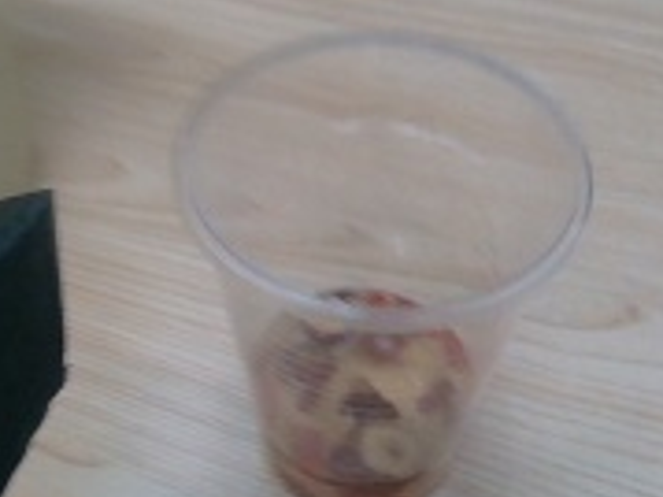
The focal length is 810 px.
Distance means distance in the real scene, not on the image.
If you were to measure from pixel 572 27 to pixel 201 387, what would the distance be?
0.216 m

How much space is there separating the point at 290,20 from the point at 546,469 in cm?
20.7

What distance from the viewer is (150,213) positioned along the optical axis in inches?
10.09

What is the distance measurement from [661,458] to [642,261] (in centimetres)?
6.5

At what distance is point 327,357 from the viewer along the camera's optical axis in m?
0.139

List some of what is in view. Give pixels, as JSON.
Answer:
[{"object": "clear plastic cup", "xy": [379, 268]}]

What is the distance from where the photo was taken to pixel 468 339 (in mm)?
140

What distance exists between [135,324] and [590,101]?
18.3 centimetres

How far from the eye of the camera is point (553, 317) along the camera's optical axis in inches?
9.19

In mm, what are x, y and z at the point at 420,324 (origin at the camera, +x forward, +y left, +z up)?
(129, -14, -12)

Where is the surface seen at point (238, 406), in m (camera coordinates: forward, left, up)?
(0.212, 0.024, -0.041)

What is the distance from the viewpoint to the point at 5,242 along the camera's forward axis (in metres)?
0.081

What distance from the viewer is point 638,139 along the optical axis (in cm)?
28.5

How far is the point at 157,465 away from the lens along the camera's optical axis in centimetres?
20.1

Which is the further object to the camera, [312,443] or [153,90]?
[153,90]

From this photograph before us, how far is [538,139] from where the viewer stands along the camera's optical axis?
6.17 inches

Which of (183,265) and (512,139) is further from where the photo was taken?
(183,265)

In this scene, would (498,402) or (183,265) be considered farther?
(183,265)
